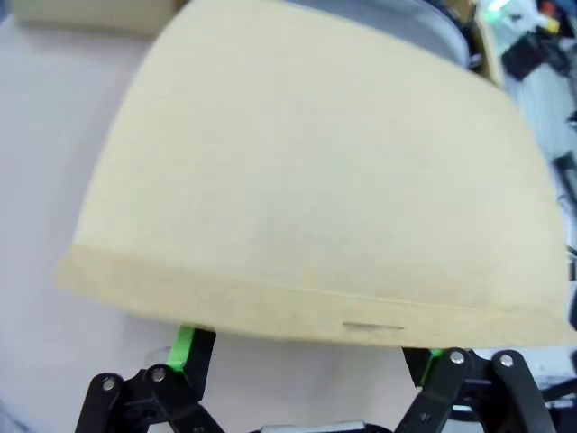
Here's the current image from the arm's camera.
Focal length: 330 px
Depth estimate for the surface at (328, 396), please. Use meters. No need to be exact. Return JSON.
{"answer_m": 0.22}
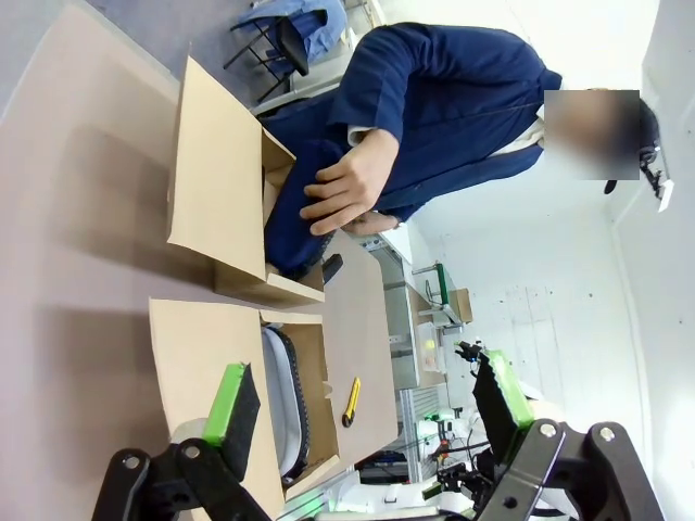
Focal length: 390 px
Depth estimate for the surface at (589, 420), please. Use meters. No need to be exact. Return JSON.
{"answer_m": 2.83}
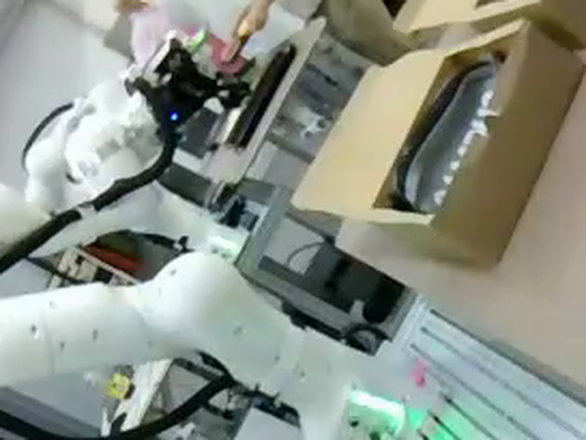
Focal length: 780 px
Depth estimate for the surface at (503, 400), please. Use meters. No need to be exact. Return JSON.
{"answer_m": 0.89}
